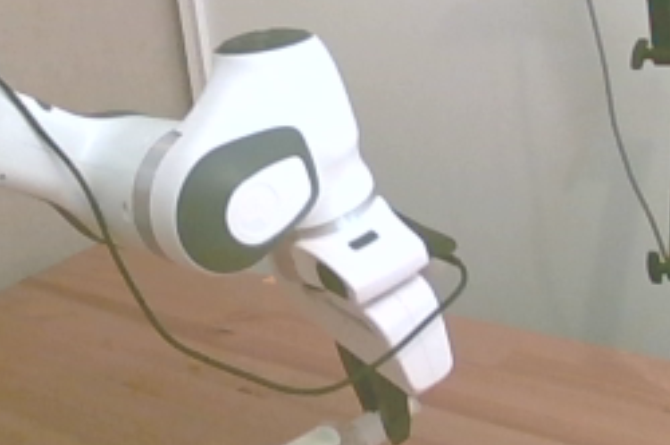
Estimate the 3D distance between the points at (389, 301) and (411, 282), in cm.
2.1
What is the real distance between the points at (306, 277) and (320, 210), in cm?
5.2
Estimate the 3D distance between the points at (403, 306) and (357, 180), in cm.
9.2
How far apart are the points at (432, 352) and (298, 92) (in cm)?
19.8
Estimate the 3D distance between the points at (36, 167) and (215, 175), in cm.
12.9
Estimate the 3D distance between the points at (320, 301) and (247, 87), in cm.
20.6
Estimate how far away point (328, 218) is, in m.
0.721
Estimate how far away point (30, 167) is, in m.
0.686
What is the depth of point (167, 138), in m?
0.678
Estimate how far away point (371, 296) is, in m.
0.693
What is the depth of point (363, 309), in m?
0.705
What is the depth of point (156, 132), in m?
0.694
